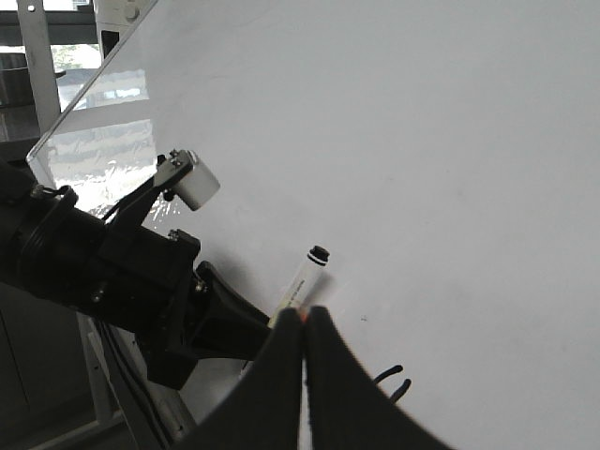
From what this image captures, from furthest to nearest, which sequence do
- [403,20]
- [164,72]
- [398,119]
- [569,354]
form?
[164,72], [403,20], [398,119], [569,354]

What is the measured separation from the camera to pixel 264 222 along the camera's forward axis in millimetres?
416

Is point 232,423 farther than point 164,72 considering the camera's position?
No

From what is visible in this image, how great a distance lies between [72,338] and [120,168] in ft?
2.213

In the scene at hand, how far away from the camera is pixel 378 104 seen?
1.322 ft

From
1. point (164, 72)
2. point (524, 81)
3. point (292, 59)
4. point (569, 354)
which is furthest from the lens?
point (164, 72)

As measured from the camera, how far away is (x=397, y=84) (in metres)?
0.402

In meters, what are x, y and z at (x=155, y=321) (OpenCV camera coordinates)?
(-0.089, 0.064, 0.277)

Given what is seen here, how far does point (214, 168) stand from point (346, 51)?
0.184 m

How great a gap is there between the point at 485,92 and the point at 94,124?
613 millimetres

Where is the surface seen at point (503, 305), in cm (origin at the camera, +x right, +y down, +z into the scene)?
(11.8, 5.3, 27.2)

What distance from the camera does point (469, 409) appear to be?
25.9 cm

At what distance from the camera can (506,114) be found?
327 mm

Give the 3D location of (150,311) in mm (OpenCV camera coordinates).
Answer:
(-91, 58, 275)

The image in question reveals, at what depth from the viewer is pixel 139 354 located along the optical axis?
1.367 ft

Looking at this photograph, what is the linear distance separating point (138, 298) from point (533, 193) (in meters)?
0.251

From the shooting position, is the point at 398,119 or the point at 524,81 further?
the point at 398,119

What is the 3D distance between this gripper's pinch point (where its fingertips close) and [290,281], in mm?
249

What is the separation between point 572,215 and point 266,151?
0.279 metres

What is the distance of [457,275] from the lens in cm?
29.5

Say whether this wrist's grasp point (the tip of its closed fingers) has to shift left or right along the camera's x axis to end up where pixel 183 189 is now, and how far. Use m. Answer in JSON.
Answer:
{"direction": "left", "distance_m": 0.071}

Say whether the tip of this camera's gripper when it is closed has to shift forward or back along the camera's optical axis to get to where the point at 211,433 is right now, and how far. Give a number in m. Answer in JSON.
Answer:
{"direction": "back", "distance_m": 0.053}

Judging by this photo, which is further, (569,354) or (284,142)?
(284,142)

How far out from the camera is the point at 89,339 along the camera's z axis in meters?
1.051

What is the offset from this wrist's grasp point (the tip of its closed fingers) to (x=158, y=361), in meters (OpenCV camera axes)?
(-0.077, 0.045, 0.127)

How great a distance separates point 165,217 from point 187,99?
18.1 cm

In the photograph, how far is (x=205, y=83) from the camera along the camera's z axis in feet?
1.950
